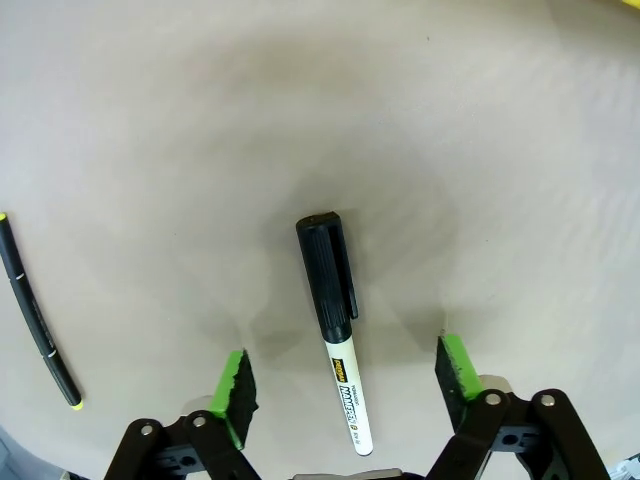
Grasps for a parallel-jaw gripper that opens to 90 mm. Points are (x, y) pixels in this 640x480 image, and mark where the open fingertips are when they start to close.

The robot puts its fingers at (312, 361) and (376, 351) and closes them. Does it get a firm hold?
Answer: Yes

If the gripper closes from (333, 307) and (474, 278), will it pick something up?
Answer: No

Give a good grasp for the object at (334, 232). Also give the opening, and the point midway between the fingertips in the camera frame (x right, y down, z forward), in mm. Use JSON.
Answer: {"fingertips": [[309, 368], [383, 358]], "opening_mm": 33, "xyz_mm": [12, 54, 155]}

